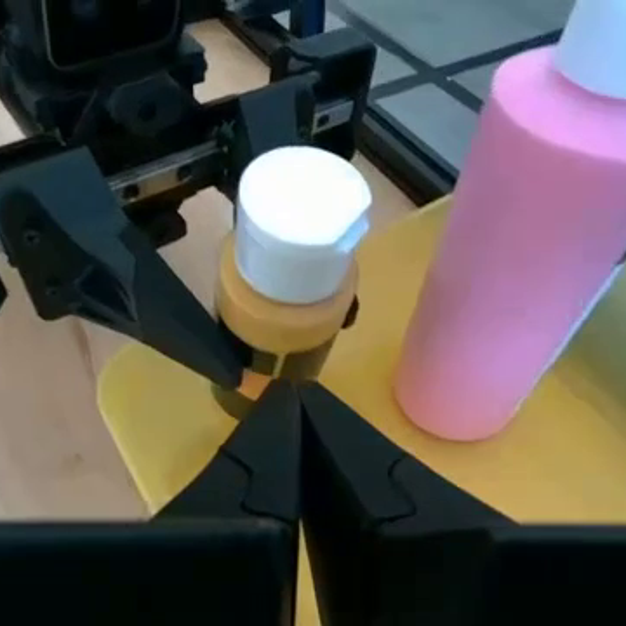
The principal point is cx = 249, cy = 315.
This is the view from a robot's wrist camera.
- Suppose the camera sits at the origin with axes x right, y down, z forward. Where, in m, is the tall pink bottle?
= (0.069, -0.035, 0.110)
